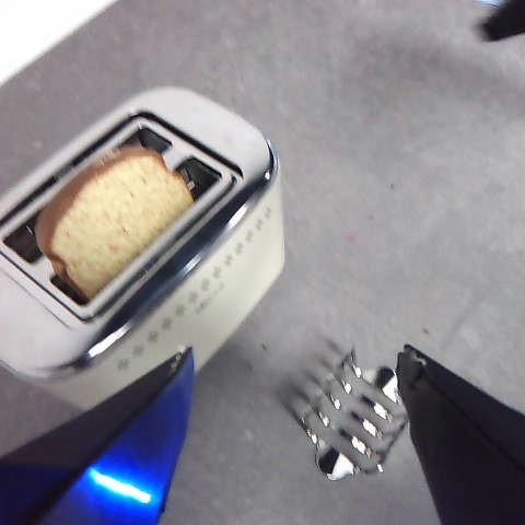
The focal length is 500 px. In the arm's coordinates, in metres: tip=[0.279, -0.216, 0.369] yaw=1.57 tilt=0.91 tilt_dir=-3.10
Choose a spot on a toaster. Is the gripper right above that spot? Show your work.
Toaster: at (185, 294)
Going straight down, the gripper lands at: (320, 507)
Gap right in the image ≈ -0.091 m
Gap up in the image ≈ 0.122 m
Image right, in the arm's axes = (cos(yaw), sin(yaw)) = (cos(1.57), sin(1.57)) = (0.001, 1.000)
Image up, in the arm's axes = (-sin(yaw), cos(yaw)) = (-1.000, 0.001)
Move = gap right × image right + gap up × image up = -0.091 × (0.001, 1.000) + 0.122 × (-1.000, 0.001) = (-0.122, -0.091) m
Goal = tip + move = (0.279, -0.216) + (-0.122, -0.091) = (0.157, -0.307) m
Length of the move = √((-0.122)² + (-0.091)²) = 0.152 m
Lined up (within 0.02 m)? 0.152 ≥ 0.02, so no
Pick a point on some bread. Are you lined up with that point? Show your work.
Bread: at (109, 212)
Going straight down, the gripper lands at: (320, 507)
Gap right in the image ≈ -0.133 m
Gap up in the image ≈ 0.157 m
Image right, in the arm's axes = (cos(yaw), sin(yaw)) = (cos(1.57), sin(1.57)) = (0.001, 1.000)
Image up, in the arm's axes = (-sin(yaw), cos(yaw)) = (-1.000, 0.001)
Move = gap right × image right + gap up × image up = -0.133 × (0.001, 1.000) + 0.157 × (-1.000, 0.001) = (-0.157, -0.133) m
Goal = tip + move = (0.279, -0.216) + (-0.157, -0.133) = (0.122, -0.349) m
Length of the move = √((-0.157)² + (-0.133)²) = 0.206 m
Lined up (within 0.02 m)? 0.206 ≥ 0.02, so no
